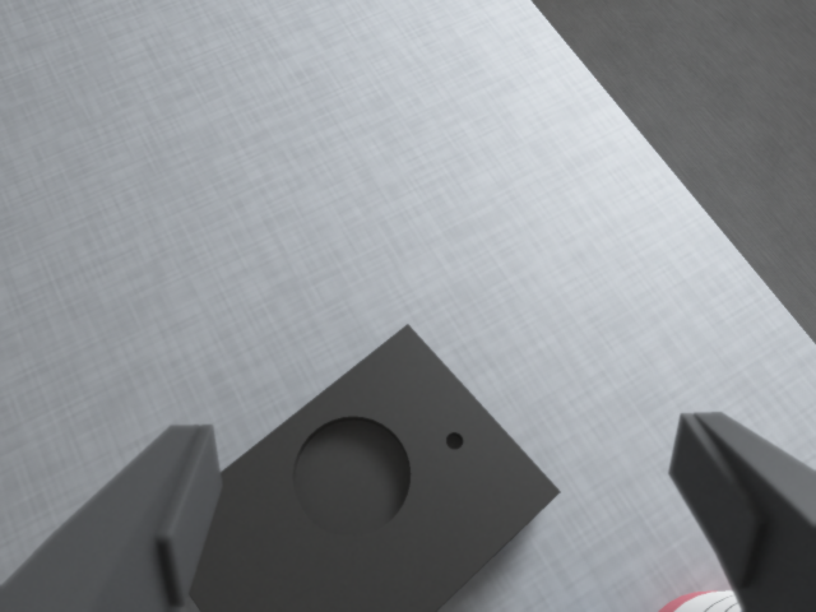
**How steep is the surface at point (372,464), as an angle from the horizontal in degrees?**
About 0°

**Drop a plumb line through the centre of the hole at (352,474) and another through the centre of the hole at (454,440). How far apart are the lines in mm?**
About 42mm

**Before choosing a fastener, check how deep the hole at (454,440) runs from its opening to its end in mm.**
About 5mm

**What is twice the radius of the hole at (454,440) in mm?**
About 7mm

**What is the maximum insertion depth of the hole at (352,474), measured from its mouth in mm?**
About 7mm

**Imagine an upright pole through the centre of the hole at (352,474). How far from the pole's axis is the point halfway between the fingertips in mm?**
About 28mm

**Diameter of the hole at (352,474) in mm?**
About 45mm

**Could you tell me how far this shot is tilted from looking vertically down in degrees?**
About 22°

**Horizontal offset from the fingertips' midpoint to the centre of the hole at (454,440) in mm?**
About 32mm

